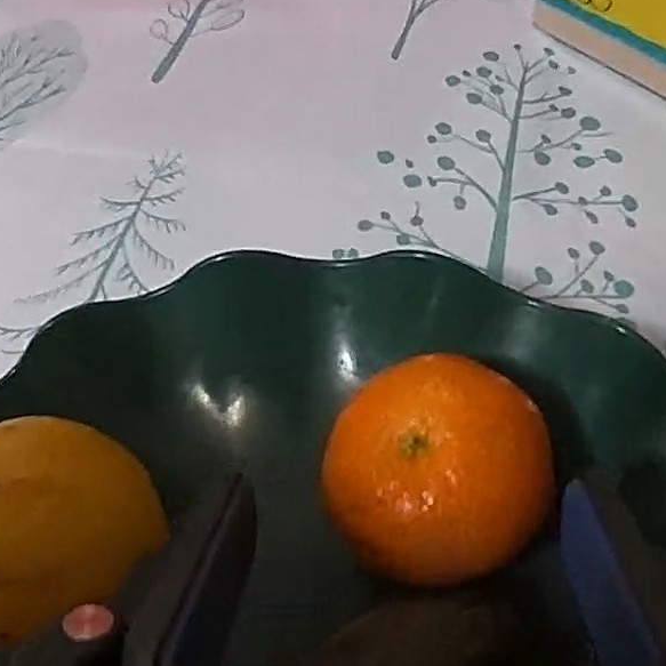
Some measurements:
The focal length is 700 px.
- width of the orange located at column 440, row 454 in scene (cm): 4.4
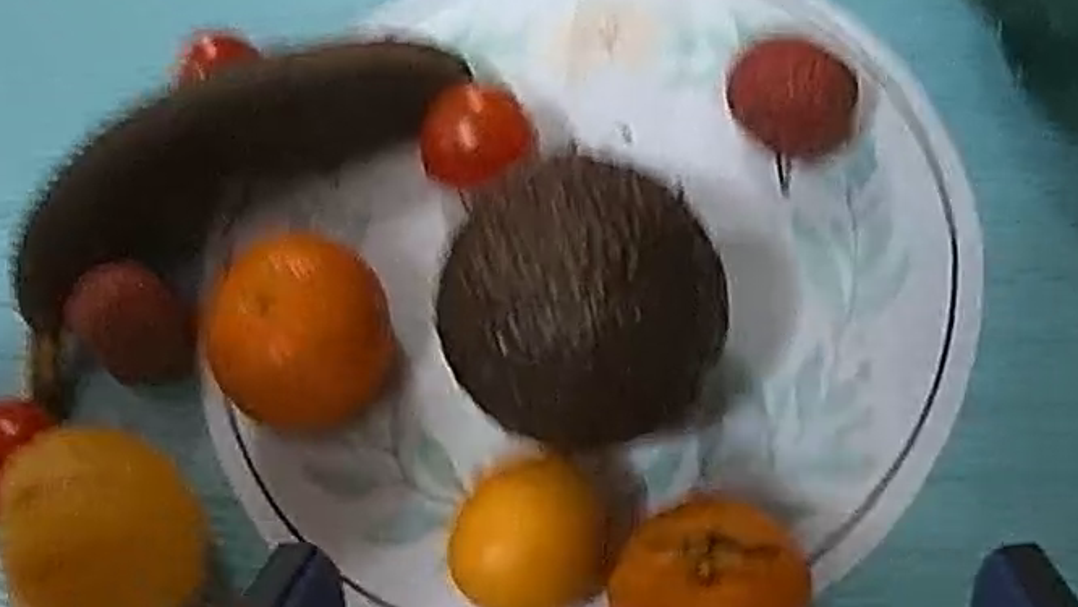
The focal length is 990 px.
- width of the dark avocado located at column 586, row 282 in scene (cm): 5.5
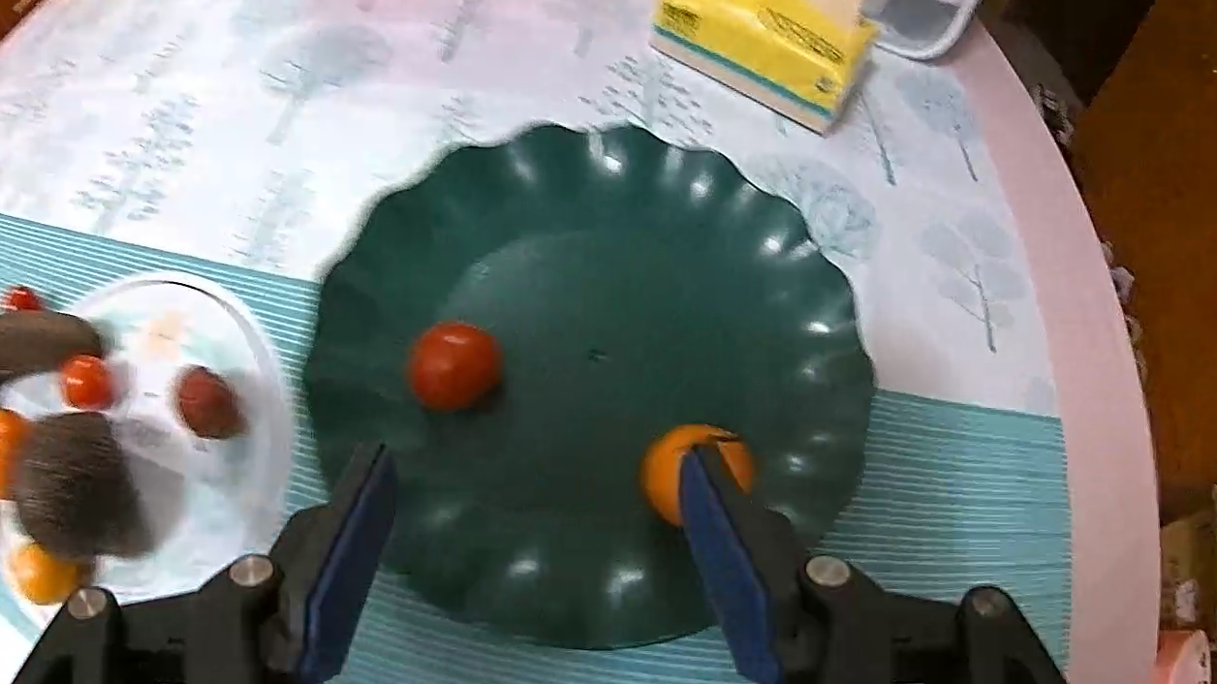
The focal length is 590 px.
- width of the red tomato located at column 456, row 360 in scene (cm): 3.7
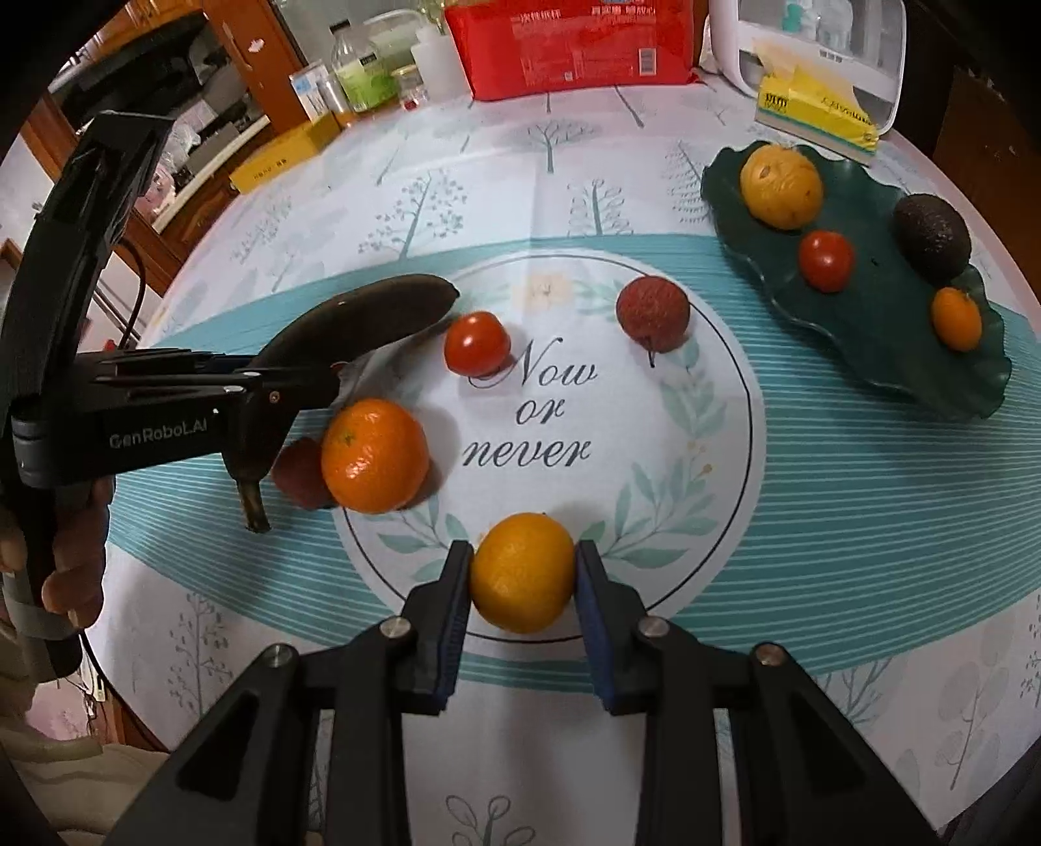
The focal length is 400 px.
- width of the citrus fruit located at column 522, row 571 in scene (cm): 2.8
